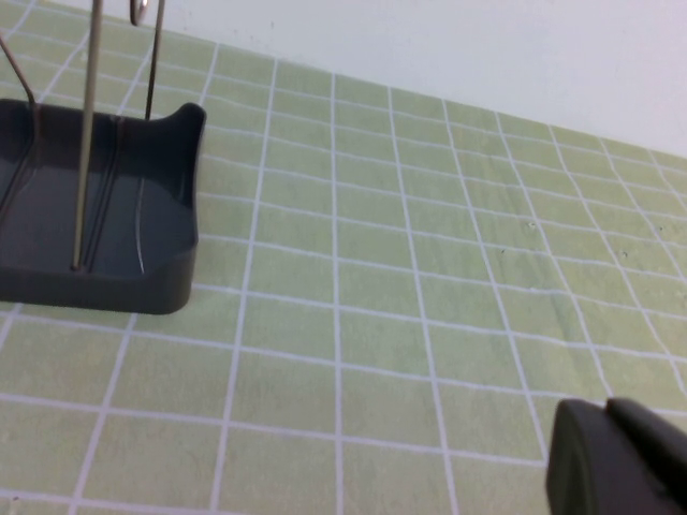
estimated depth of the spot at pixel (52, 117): 398 millimetres.
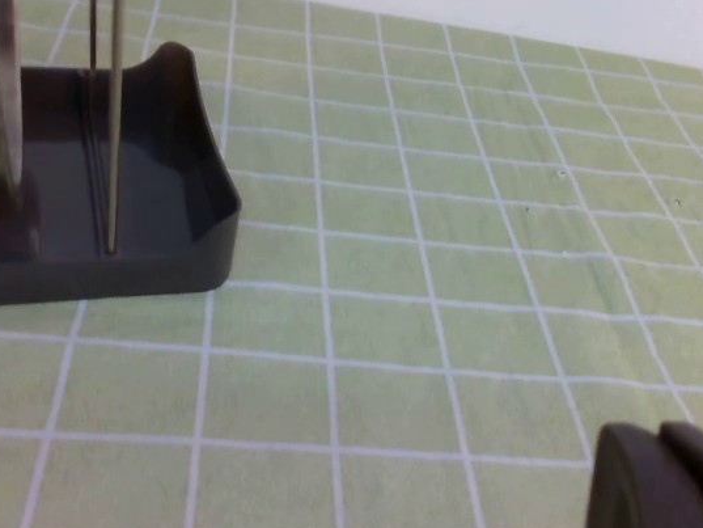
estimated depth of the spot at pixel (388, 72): 540 millimetres.
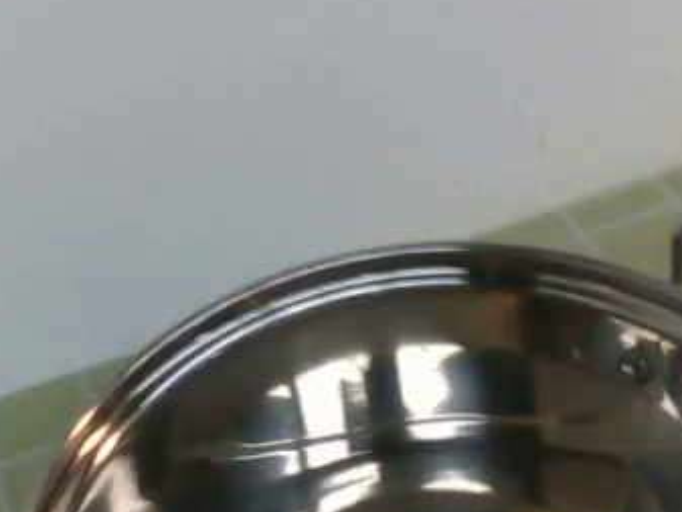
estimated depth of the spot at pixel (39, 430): 581 millimetres.
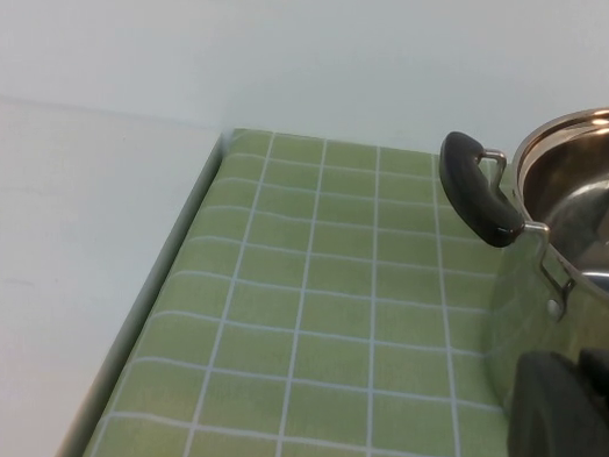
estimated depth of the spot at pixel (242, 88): 670 millimetres.
